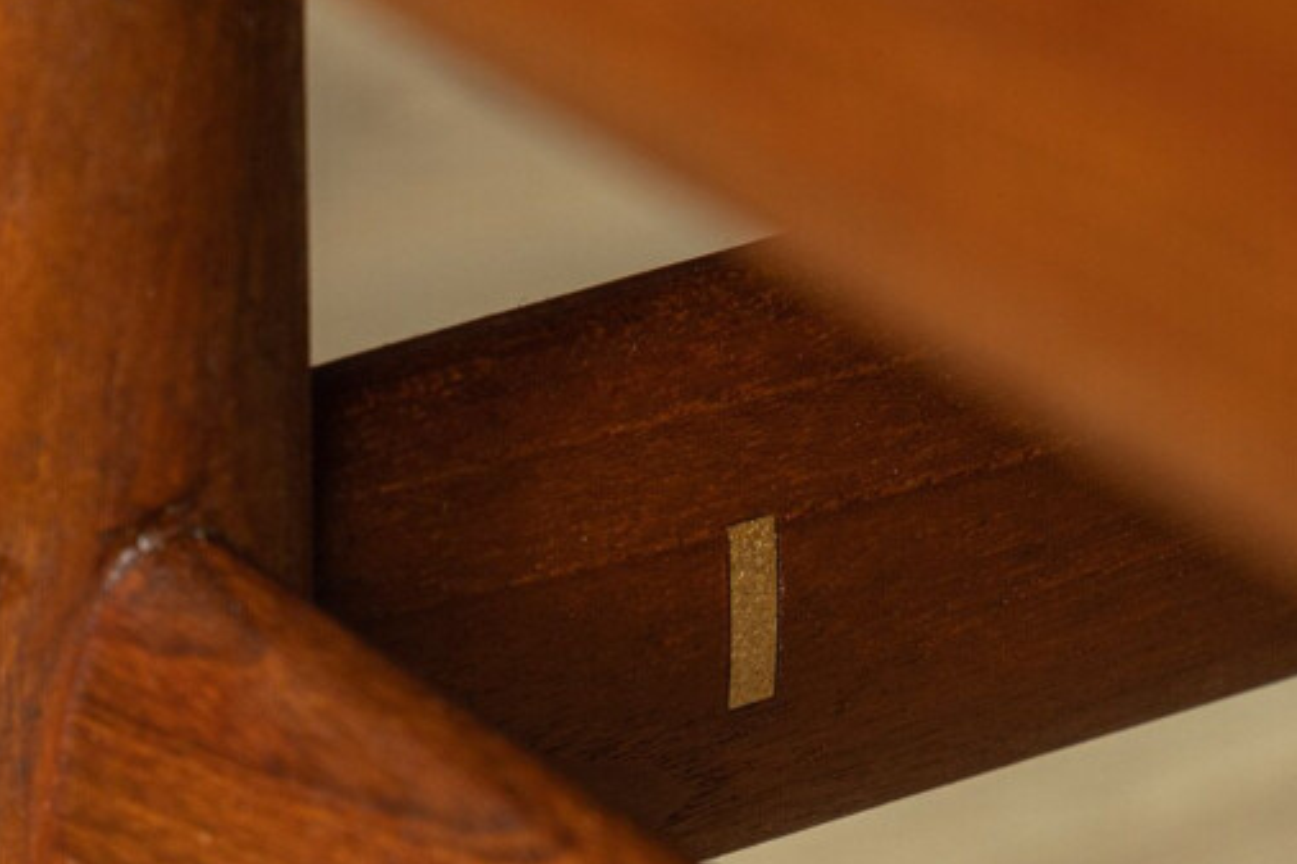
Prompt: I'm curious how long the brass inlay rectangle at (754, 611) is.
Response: Maybe 1.3 centimeters.

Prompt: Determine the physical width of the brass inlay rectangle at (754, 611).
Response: 0.4 centimeters

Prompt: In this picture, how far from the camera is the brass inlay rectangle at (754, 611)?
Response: 43.6 centimeters.

